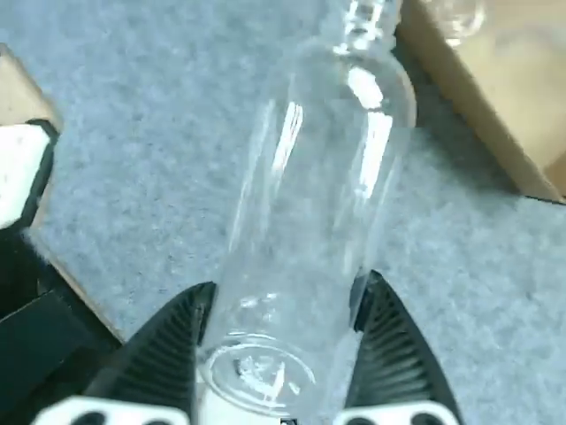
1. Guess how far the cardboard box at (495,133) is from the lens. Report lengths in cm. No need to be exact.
21 centimeters
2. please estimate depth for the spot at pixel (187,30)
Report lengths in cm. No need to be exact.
22 centimeters
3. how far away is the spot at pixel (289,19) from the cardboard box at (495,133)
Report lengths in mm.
125 millimeters
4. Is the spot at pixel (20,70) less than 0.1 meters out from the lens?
nope
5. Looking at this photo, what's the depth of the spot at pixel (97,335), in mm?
239 millimeters
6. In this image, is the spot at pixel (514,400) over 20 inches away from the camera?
nope
